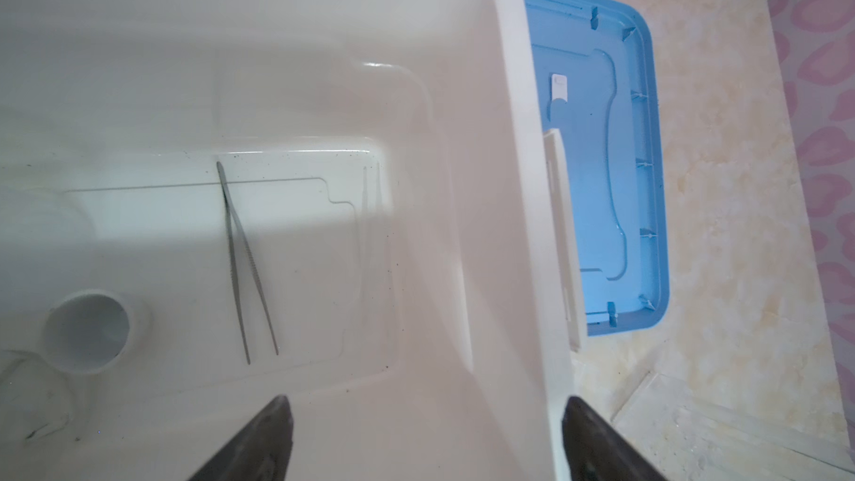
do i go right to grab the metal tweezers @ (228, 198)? no
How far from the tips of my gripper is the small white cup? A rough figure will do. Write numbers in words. two hundred thirty-three millimetres
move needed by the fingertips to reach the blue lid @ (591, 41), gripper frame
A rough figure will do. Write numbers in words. right by one hundred ninety-one millimetres, up by one hundred nine millimetres, forward by three hundred thirty-nine millimetres
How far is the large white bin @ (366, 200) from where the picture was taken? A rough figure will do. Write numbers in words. two hundred sixty-eight millimetres
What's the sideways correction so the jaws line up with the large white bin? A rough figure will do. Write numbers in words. left by forty-seven millimetres
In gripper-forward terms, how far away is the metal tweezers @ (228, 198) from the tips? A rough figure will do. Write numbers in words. one hundred sixty-three millimetres
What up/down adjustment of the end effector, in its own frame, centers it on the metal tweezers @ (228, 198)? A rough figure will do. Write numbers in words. up by four millimetres
